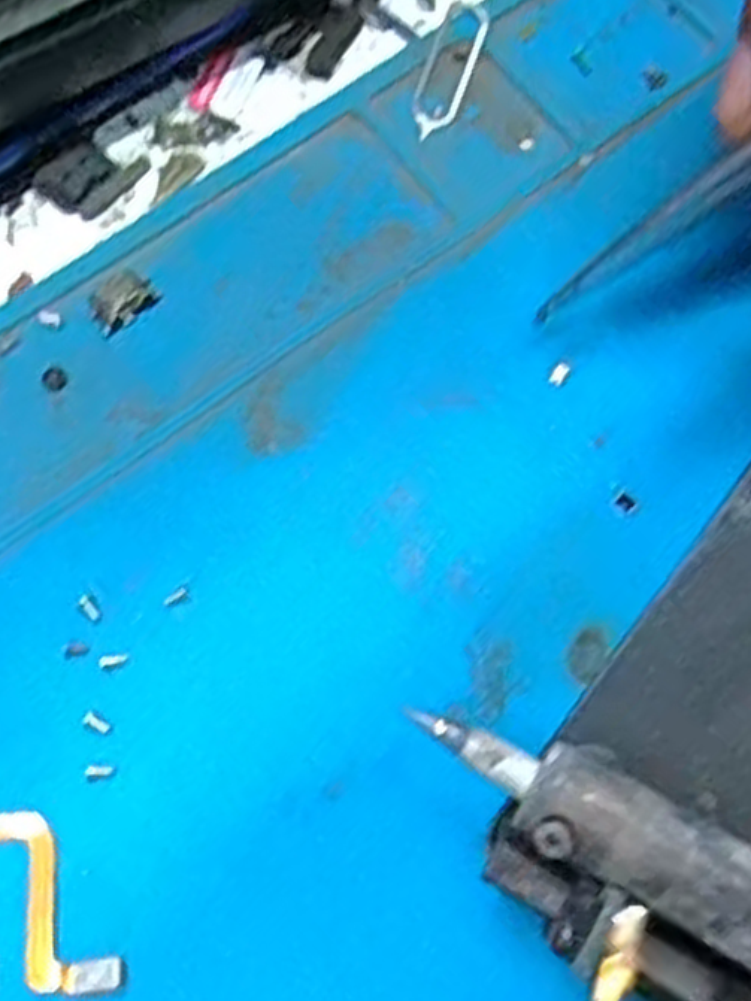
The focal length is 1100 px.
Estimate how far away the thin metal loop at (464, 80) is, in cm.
17.9
